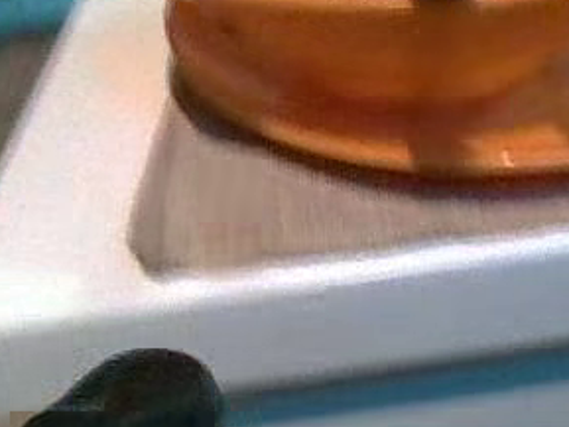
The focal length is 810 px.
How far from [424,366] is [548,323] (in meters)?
0.04

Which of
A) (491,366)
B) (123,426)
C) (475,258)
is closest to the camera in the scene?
(123,426)

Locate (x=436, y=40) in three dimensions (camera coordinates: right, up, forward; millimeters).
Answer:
(38, 43, 202)

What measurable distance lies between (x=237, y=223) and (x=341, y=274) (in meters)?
0.04

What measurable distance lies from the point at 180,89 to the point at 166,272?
0.10 meters

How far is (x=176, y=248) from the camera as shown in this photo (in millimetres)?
222

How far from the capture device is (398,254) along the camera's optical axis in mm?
206

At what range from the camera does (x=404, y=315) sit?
8.18 inches

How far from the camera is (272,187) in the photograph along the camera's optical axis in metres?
0.24

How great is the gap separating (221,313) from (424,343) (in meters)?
0.06

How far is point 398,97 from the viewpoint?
24.1cm

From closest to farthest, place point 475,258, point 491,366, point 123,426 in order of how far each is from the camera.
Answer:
1. point 123,426
2. point 475,258
3. point 491,366

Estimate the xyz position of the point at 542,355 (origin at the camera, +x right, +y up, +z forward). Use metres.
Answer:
(0.078, -0.043, 0.233)

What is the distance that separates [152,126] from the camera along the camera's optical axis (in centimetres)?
28.1

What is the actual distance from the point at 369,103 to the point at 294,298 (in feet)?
0.25

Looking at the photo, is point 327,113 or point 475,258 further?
point 327,113

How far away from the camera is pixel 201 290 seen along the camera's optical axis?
20.7 cm

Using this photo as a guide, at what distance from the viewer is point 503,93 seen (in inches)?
9.83

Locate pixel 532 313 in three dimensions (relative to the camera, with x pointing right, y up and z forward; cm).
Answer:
(6.7, -2.7, 20.8)

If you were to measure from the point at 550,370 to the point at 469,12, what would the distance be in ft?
0.38

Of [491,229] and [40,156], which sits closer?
[491,229]

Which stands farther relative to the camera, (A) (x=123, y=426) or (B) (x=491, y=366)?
(B) (x=491, y=366)

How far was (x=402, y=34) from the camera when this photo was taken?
19.9cm
